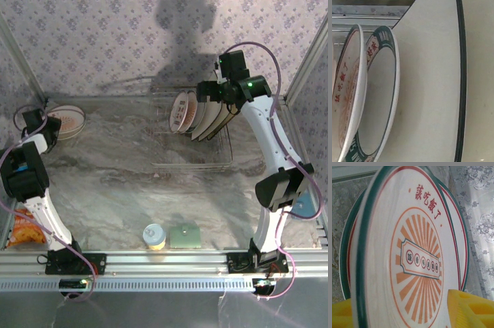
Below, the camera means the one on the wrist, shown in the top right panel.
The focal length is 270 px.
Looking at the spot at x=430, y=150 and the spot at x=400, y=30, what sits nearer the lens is the spot at x=430, y=150.
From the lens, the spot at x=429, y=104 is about 227 millimetres away.
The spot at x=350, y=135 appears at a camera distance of 244 millimetres.
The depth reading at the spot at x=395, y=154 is 262 millimetres.
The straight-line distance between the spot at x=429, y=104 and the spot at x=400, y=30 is 135 millimetres.
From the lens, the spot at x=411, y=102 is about 256 millimetres away.
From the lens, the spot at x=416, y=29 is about 284 millimetres away.
